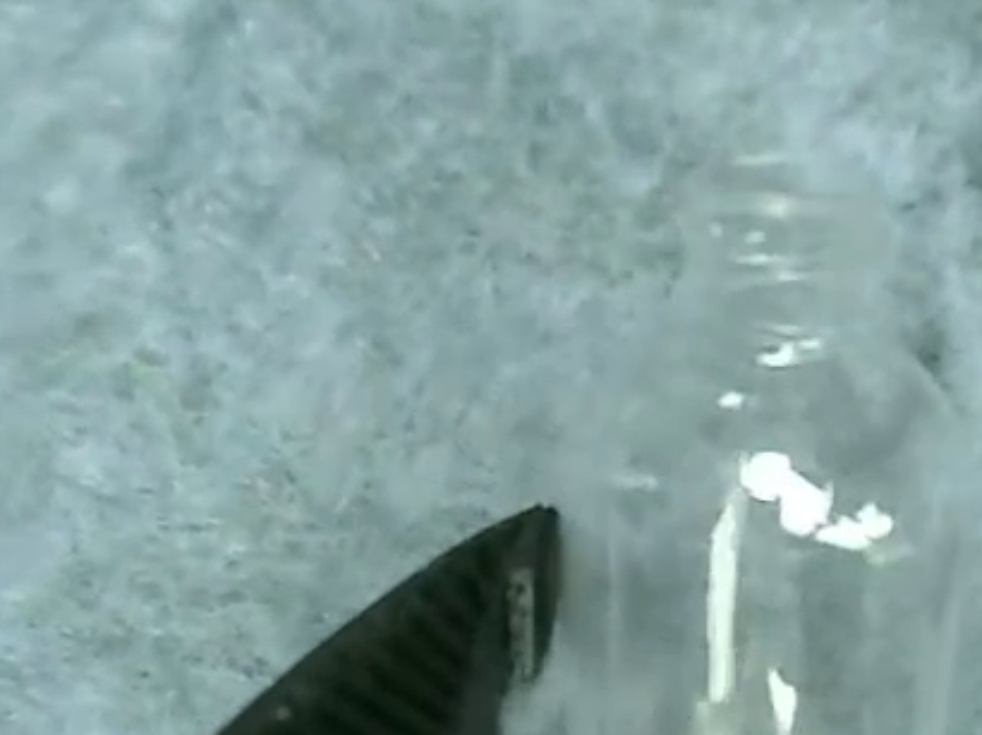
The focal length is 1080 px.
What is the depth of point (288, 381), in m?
0.13
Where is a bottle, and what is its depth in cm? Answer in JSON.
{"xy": [760, 539], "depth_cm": 12.8}
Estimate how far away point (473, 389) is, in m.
0.13
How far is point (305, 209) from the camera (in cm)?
12.0
